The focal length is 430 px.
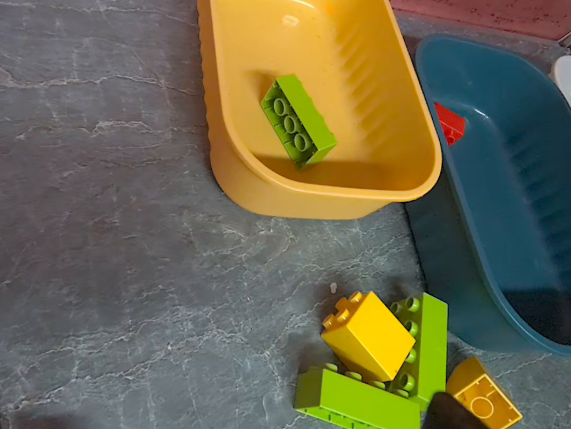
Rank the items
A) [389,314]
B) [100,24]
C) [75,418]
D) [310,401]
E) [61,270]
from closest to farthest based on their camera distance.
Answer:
[75,418], [61,270], [310,401], [389,314], [100,24]

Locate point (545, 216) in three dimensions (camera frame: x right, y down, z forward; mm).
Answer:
(225, -1, 427)

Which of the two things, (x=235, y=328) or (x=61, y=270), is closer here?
(x=61, y=270)

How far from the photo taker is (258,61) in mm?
368

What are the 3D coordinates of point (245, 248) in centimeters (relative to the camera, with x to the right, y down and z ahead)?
(-3.0, 2.1, 30.0)

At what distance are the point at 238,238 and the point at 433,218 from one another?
14.4cm

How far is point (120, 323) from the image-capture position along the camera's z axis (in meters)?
0.244

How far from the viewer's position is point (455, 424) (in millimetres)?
94

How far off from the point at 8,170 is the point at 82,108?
66 millimetres

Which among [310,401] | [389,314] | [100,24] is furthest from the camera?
[100,24]

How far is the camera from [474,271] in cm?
30.3

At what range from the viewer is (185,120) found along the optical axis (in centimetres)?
31.6

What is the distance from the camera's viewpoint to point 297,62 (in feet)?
1.279

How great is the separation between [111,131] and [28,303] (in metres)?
0.120

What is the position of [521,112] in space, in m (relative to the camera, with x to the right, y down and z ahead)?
(0.219, -0.093, 0.446)

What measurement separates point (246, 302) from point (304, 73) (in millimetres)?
205

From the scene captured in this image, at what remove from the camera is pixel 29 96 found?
0.877 ft

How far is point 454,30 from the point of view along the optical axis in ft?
1.739

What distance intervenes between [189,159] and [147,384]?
14.3 cm

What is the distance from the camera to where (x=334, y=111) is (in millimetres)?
387

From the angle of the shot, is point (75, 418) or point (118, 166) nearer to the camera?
point (75, 418)

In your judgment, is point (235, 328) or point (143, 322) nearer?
point (143, 322)

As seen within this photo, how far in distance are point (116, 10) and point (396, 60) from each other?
23.2 cm
